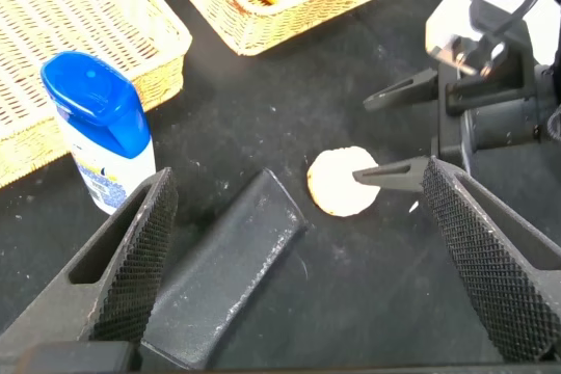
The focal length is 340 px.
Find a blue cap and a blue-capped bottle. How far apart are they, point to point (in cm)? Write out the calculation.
Blue cap: at (94, 95), depth ≈ 16.3 cm
Blue-capped bottle: at (103, 123), depth ≈ 16.5 cm
Difference in the image plane ≈ 1.4 cm
Depth difference = 16.5 - 16.3 = 0.2 cm
Straight-line distance = √(difference in the image plane² + depth difference²) = √(1.4² + 0.2²) = 1.4 cm
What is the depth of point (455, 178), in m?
0.11
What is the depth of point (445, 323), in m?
0.37
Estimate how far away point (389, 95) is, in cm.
34.3
